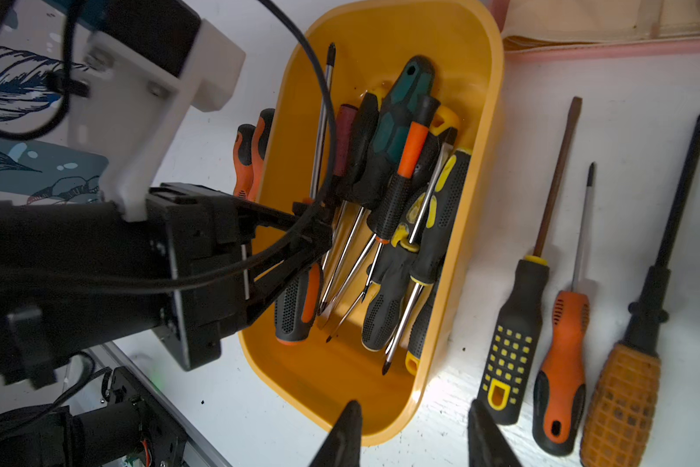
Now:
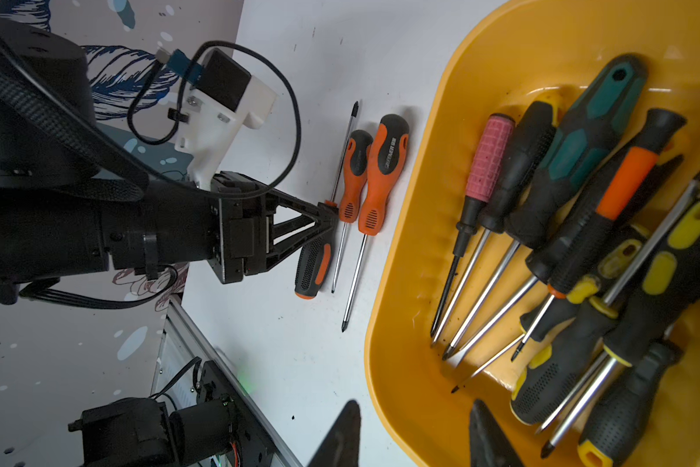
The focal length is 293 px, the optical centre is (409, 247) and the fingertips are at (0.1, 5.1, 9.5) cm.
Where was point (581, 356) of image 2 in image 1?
[397, 285]
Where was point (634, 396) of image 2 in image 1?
[430, 307]
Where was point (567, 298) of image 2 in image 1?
[391, 243]
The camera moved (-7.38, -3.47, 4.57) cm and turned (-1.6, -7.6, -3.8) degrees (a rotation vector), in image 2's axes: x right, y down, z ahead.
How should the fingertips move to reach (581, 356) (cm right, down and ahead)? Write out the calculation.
Match in image 1: (397, 285)
Lens distortion: small
With the camera's turn undone = (397, 285) rotated by (1.6, 7.6, 3.8) degrees = (434, 277)
Shift in x = 434 - 581 = -147 px
Pixels from centre = 434 - 409 = 25 px
Depth = (focal length * move right - pixels from centre * move ahead) / shift = (293 * (-7.38) - 25 * 4.57) / (-147) = (-2162.34 - 114.25) / (-147) = -2276.59 / (-147) = 15.5 cm
Right of the camera ≈ 9.1 cm
Down from the camera ≈ 5.4 cm
Offset = (right, down, depth) - fingertips = (9.1, 5.4, 15.5) - (0.1, 5.1, 9.5) = (9.0, 0.3, 6.0) cm
Between the fingers? no
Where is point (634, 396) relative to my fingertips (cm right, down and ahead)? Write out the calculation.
Match in image 1: (430, 307)
Lens distortion: small
With the camera's turn undone = (430, 307) rotated by (1.6, 7.6, 3.8) degrees = (466, 302)
Shift in x = 466 - 634 = -168 px
Pixels from centre = 466 - 409 = 57 px
Depth = (focal length * move right - pixels from centre * move ahead) / shift = (293 * (-7.38) - 57 * 4.57) / (-168) = (-2162.34 - 260.49) / (-168) = -2422.83 / (-168) = 14.4 cm
Right of the camera ≈ 11.1 cm
Down from the camera ≈ 6.8 cm
Offset = (right, down, depth) - fingertips = (11.1, 6.8, 14.4) - (0.1, 5.1, 9.5) = (11.0, 1.7, 4.9) cm
Between the fingers? no
